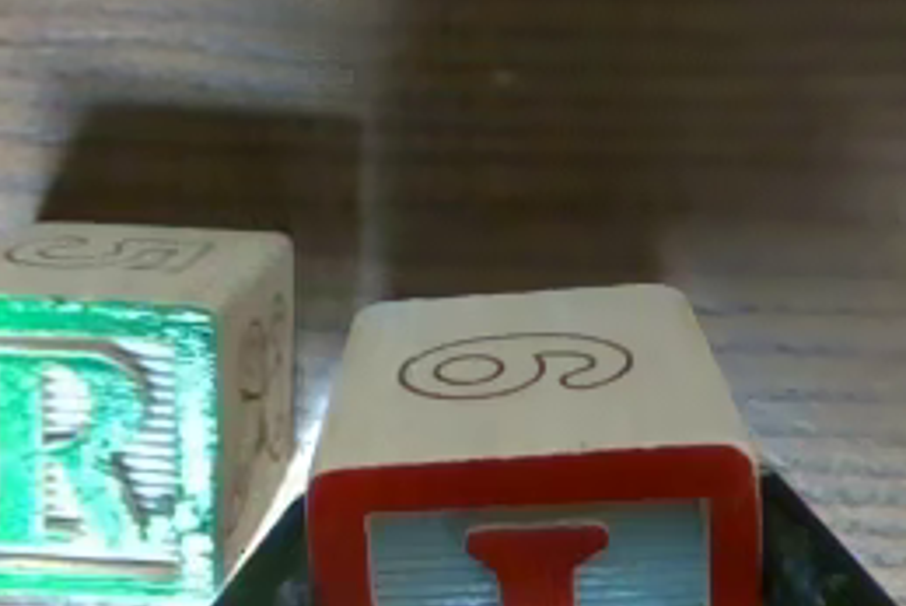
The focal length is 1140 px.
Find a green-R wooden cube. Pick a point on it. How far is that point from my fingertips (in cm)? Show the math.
Where the fingertips would meet: pixel (510, 587), depth ≈ 9.5 cm
Green-R wooden cube: pixel (85, 345), depth ≈ 9.7 cm
Ahead = object depth − fingertip depth = 9.7 − 9.5 = 0.2 cm
Right of the fingertips ≈ -3.6 cm
Down from the fingertips ≈ -2.0 cm
Total distance = √(ahead² + right² + down²) = √(0.2² + (-3.6)² + (-2.0)²) = 4.1 cm
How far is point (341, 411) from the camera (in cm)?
8.4
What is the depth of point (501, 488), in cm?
7.4
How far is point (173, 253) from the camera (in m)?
0.114
